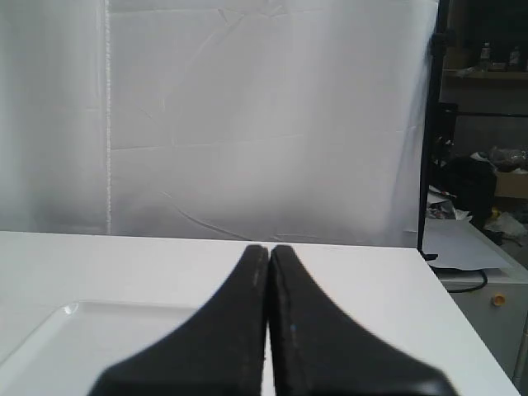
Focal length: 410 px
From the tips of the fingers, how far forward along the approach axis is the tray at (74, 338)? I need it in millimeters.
280 millimeters
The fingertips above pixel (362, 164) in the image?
no
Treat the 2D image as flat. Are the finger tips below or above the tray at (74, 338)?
above
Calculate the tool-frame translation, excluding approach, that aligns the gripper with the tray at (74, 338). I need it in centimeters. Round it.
left by 21 centimeters / down by 26 centimeters
